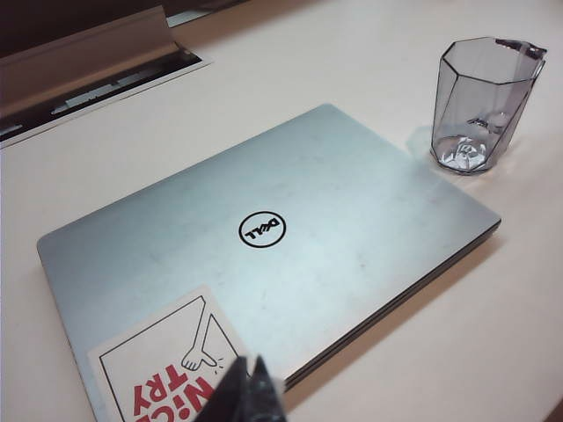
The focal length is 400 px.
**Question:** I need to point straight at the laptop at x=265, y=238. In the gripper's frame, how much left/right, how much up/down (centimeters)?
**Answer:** left: 1.2 centimeters and down: 9.9 centimeters

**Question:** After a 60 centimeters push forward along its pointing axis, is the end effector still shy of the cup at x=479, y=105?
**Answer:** no

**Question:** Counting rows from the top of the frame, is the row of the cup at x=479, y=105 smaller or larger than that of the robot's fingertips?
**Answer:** smaller

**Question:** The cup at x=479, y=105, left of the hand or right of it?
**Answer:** right

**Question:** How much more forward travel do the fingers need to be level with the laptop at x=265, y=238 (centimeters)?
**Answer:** 21.1 centimeters

